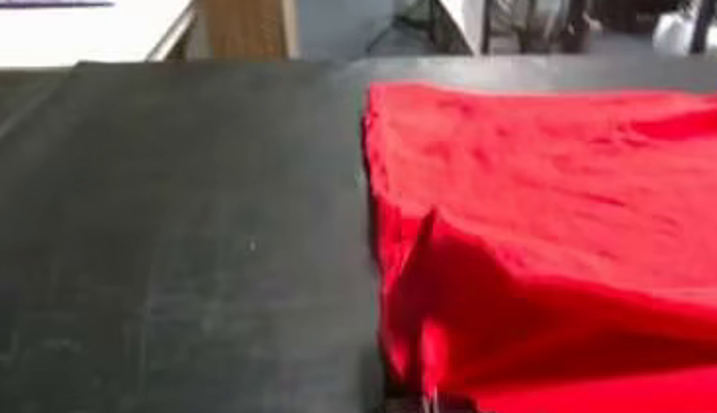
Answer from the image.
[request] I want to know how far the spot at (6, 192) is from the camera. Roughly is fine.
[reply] roughly 37 centimeters
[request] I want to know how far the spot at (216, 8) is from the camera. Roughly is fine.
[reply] roughly 113 centimeters
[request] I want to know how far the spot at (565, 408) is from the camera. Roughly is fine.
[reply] roughly 24 centimeters
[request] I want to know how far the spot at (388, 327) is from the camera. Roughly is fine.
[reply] roughly 24 centimeters
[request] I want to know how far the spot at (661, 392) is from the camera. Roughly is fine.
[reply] roughly 23 centimeters
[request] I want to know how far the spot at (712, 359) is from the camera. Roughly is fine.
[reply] roughly 22 centimeters
